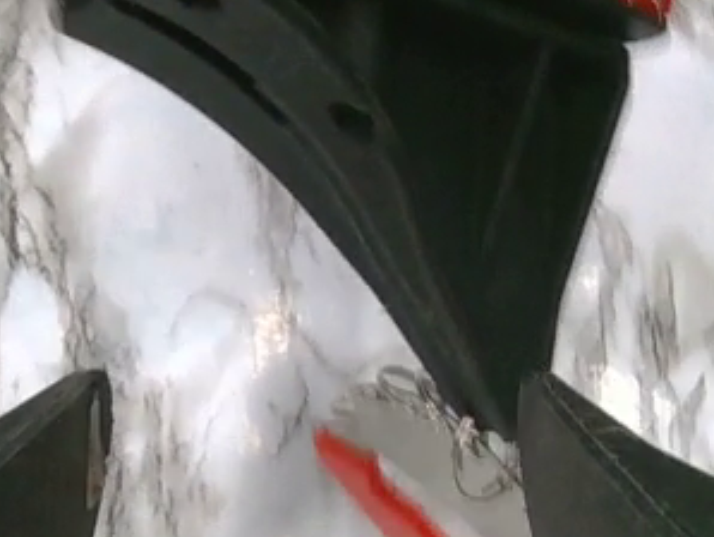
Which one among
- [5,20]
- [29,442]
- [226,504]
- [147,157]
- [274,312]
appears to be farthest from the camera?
[5,20]

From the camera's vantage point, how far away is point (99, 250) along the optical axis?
1.174ft

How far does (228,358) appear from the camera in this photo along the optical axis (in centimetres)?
33.8

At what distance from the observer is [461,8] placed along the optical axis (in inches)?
6.23

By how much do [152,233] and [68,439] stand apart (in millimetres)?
243

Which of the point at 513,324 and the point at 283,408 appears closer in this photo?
the point at 513,324

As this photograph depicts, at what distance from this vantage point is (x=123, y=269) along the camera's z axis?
0.354m

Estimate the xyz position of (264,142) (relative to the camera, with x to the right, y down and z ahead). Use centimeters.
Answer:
(-1.7, -2.3, 17.4)

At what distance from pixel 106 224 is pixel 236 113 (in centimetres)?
20.8

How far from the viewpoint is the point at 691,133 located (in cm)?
37.7

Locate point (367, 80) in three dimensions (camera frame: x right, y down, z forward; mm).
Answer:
(2, -30, 152)

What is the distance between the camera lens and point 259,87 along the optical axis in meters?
0.157

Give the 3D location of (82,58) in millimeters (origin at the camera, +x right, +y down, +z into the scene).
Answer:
(-117, -89, 398)

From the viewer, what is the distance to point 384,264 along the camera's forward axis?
0.583ft

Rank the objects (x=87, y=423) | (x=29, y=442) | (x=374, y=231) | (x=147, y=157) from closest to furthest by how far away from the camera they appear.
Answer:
(x=29, y=442) < (x=87, y=423) < (x=374, y=231) < (x=147, y=157)

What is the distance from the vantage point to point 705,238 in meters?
0.357

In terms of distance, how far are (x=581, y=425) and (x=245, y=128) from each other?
8.6 cm

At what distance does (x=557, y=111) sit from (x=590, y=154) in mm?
12

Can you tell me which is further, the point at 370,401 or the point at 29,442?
the point at 370,401

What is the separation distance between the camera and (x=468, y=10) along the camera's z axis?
6.28 inches

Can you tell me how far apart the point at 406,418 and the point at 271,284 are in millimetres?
71

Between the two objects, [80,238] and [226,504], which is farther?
[80,238]

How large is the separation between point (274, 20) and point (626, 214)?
0.823ft
